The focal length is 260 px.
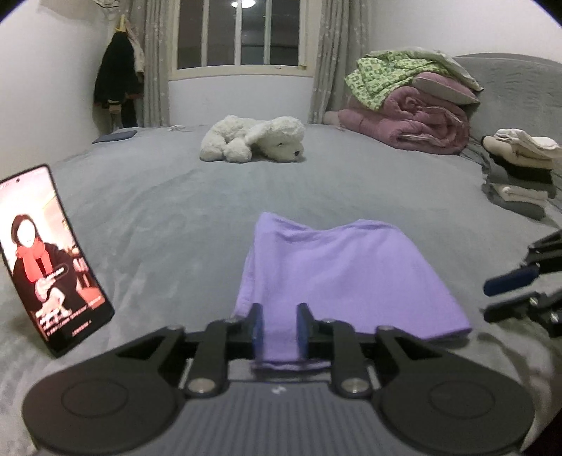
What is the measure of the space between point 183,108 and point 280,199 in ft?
7.974

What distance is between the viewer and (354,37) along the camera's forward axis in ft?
6.159

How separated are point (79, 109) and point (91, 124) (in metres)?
0.243

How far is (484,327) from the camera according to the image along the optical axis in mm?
182

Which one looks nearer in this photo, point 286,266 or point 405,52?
point 286,266

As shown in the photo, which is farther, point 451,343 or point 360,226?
point 360,226

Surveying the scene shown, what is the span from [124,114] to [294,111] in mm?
1682

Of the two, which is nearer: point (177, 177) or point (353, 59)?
point (177, 177)

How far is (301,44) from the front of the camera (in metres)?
2.081

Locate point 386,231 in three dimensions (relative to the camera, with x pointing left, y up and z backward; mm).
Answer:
(-125, 18, -290)

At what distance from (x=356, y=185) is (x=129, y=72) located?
234.8cm

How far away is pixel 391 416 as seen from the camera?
0.046 m

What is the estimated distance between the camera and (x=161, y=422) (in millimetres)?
44

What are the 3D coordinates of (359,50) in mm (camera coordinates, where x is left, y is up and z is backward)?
(-786, 1918, -1944)

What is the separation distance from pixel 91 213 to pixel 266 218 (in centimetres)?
31.1

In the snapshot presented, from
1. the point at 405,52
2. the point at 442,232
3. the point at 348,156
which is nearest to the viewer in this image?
the point at 442,232

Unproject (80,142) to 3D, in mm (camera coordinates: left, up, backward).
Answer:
(1688, 888, -1622)

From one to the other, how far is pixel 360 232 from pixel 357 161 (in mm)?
479

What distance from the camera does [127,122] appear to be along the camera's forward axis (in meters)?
2.020

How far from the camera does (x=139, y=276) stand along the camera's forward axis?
232 mm

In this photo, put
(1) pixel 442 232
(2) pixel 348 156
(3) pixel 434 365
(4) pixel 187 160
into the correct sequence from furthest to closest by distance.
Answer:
(2) pixel 348 156 → (4) pixel 187 160 → (1) pixel 442 232 → (3) pixel 434 365

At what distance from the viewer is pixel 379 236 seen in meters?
0.277

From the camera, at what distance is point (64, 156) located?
1.436 meters
